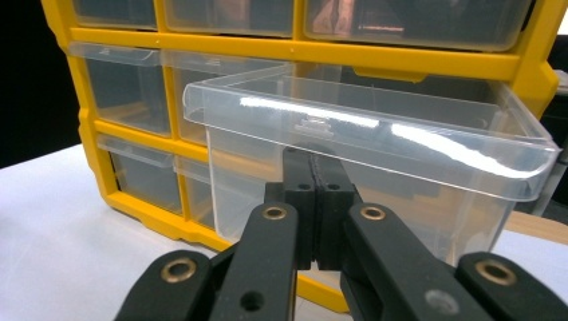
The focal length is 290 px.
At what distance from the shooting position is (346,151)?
9.5 centimetres

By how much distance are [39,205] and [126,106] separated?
0.697 feet

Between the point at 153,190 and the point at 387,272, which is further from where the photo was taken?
the point at 153,190

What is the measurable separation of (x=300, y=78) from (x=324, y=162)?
117 mm

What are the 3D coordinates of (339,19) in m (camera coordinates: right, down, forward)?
(0.034, -0.084, 0.174)

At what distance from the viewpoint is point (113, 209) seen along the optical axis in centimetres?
37.4

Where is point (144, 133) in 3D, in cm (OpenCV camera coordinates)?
(-14.1, -2.8, 29.4)

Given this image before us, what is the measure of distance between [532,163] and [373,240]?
46 millimetres

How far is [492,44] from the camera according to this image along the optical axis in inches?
5.74

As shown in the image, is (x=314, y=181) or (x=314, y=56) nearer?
(x=314, y=181)

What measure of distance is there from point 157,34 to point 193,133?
8.6cm

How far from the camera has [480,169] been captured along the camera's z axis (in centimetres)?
7.7

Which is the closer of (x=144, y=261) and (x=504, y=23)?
(x=504, y=23)

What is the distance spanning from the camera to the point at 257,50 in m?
0.198

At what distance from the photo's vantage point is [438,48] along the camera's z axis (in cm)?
15.9

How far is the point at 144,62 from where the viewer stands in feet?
0.791

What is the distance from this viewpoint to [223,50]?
211 millimetres

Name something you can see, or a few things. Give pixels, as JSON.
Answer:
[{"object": "clear drawer", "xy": [374, 154]}]
